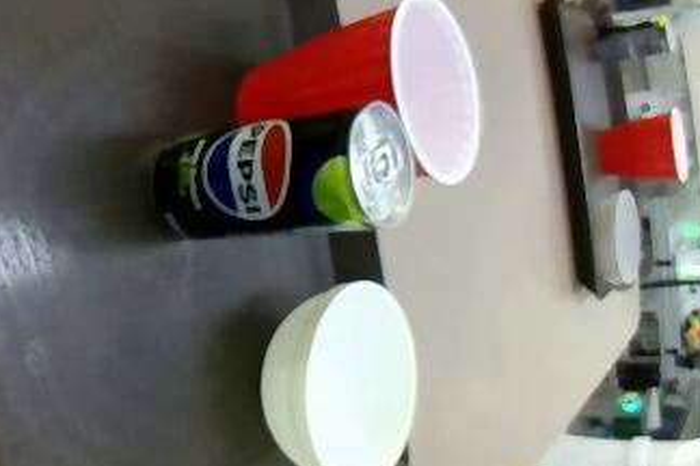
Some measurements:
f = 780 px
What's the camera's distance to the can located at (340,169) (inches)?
The distance between the lens and the can located at (340,169) is 12 inches.

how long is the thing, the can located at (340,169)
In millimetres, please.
The estimate for the length of the can located at (340,169) is 119 millimetres.

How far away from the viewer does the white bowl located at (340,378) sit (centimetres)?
The camera is separated from the white bowl located at (340,378) by 40 centimetres.

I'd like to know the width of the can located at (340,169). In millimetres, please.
Measured across, the can located at (340,169) comes to 45 millimetres.

